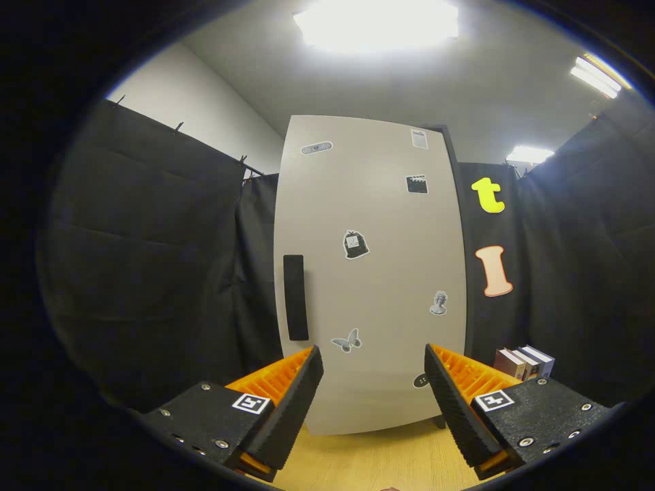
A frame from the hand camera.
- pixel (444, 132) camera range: 39.8 cm
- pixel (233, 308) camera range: 105.1 cm
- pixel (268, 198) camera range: 127.9 cm
